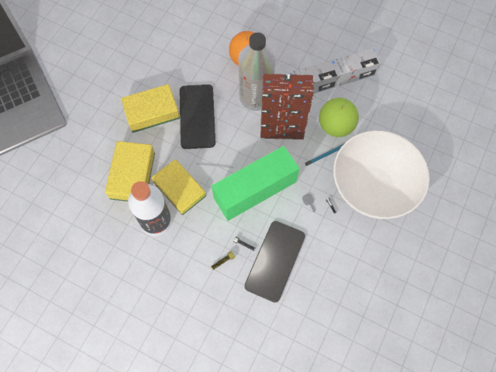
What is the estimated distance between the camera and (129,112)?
1077 millimetres

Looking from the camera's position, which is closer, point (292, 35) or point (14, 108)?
point (14, 108)

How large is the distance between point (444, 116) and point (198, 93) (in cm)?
51.8

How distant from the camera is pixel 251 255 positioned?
1008 millimetres

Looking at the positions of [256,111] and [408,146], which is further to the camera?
[256,111]

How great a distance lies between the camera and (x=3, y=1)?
106.8cm

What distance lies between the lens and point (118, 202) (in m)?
1.046

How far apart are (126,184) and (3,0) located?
17.68 inches

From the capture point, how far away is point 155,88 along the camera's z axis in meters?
1.098

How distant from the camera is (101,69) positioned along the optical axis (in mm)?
1157

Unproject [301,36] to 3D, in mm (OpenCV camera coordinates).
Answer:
(118, -333, 1191)

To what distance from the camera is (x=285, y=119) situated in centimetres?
101.9

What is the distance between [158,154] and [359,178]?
40.7cm

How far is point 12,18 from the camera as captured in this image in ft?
3.605

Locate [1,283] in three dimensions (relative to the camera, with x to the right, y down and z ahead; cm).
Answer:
(-45.4, 17.9, 98.7)

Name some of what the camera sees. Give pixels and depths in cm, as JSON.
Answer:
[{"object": "sponge", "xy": [129, 168], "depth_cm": 103.1}]

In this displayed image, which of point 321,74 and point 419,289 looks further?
point 321,74

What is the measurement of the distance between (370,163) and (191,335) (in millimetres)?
478
